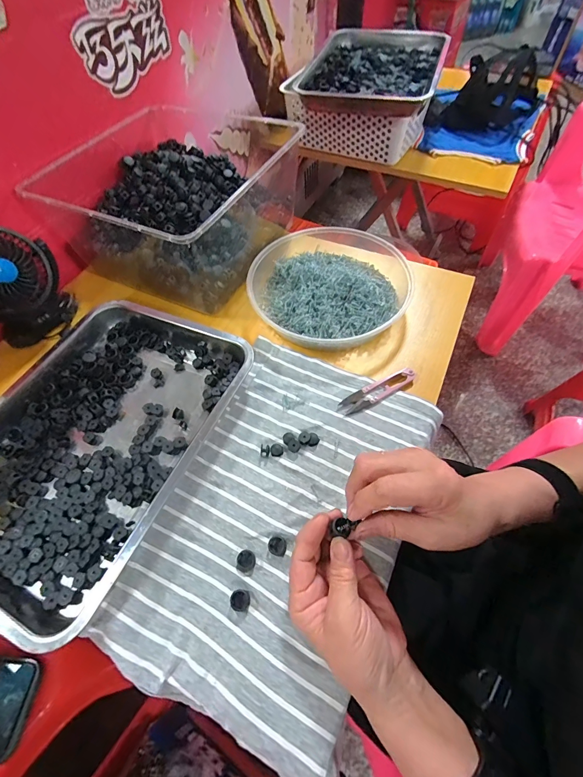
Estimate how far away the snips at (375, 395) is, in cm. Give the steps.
Edge pixels: (338, 412), (414, 373)
Physical span ~ 10.4 cm
Span in pixels = sqrt((414 - 338)**2 + (412 - 373)**2) = 85 px
Focal length ~ 350 px
Depth = focal length * physical span / span in pixels = 350 * 10.4 / 85 = 42.8 cm
